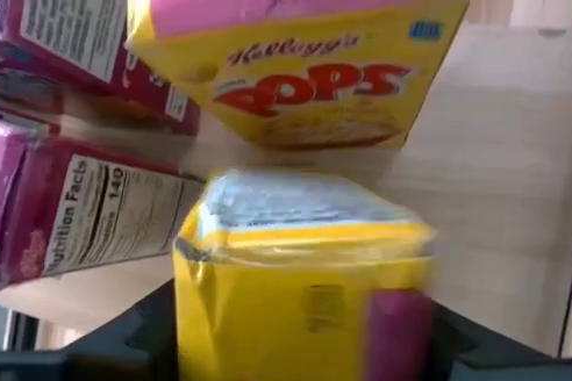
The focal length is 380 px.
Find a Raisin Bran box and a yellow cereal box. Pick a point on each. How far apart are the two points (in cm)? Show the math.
Raisin Bran box: at (21, 207), depth ≈ 9.3 cm
Yellow cereal box: at (300, 254), depth ≈ 6.2 cm
Gap in the image plane ≈ 6.5 cm
Depth gap = 9.3 - 6.2 = 3.1 cm
Distance = √(gap in the image plane² + depth gap²) = √(6.5² + 3.1²) = 7.2 cm
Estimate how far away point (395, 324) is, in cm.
6.1
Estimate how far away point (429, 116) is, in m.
0.180
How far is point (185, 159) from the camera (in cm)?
21.6
